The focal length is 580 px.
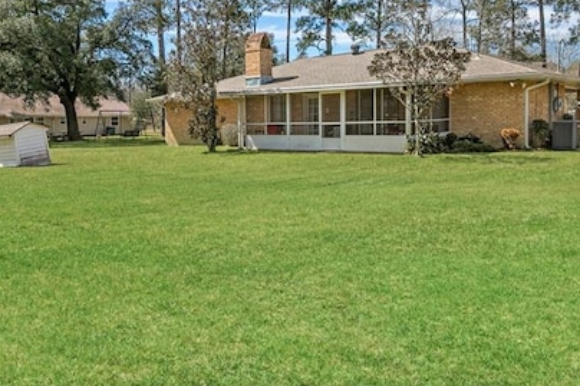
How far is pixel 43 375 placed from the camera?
3.26m

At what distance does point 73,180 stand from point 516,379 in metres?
11.3

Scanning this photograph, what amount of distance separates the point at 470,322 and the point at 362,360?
40.5 inches

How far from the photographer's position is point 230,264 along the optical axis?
5.60 m

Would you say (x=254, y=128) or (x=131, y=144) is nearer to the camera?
(x=254, y=128)

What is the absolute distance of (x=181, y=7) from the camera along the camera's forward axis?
34.0 meters

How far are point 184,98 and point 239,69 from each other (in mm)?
13181

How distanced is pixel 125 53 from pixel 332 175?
23.8 meters

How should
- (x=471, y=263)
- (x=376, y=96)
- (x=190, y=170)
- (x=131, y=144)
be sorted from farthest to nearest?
1. (x=131, y=144)
2. (x=376, y=96)
3. (x=190, y=170)
4. (x=471, y=263)

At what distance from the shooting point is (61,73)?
3105 centimetres

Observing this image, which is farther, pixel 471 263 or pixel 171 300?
pixel 471 263

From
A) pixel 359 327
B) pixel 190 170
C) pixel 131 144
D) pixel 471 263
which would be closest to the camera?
pixel 359 327

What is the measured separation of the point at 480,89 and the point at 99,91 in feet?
70.5

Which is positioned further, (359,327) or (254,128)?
(254,128)

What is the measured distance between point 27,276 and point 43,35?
27.9 m

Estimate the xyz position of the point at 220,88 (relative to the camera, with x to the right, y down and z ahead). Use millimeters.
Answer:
(-3084, -4638, 25209)

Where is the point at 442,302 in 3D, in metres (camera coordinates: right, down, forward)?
(1.16, 0.83, 4.59)

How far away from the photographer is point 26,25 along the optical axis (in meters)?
28.3

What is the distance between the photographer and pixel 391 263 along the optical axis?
568 centimetres

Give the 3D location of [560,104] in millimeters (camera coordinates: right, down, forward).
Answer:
(9477, -3165, 21215)

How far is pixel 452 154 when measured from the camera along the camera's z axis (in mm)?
18379

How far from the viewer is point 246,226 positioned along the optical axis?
744cm

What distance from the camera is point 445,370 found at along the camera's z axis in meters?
3.45
